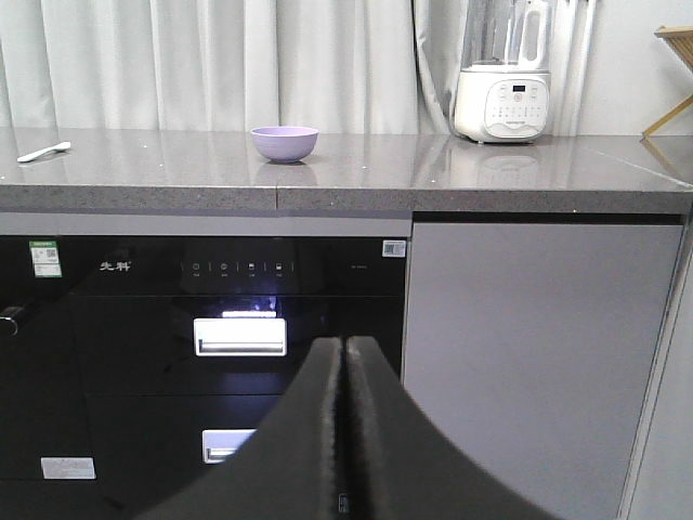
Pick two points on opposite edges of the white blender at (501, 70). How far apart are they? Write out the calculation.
Actual size ≈ 20.1 cm
Edges: (461, 69), (548, 72)
Size in pixels = √((548 − 461)² + (72 − 69)²) = 87 px
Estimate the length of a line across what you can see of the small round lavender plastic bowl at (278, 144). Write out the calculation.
Actual size ≈ 11.5 cm
Edges: (253, 144), (314, 144)
Size in pixels = 314 − 253 = 61 px
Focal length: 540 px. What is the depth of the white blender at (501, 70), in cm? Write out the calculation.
Depth = focal length × actual size ÷ size in pixels = 540 × 20.1 ÷ 87 = 124.8 cm
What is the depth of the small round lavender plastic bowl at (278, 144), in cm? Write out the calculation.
Depth = focal length × actual size ÷ size in pixels = 540 × 11.5 ÷ 61 = 101.8 cm
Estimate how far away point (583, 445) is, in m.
1.06
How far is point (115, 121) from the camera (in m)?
1.46
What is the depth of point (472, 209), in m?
0.88
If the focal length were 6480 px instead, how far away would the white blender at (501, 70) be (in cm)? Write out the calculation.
Depth = focal length × actual size ÷ size in pixels = 6480 × 20.1 ÷ 87 = 1497.1 cm
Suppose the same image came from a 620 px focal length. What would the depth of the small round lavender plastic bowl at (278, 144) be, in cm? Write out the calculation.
Depth = focal length × actual size ÷ size in pixels = 620 × 11.5 ÷ 61 = 116.9 cm
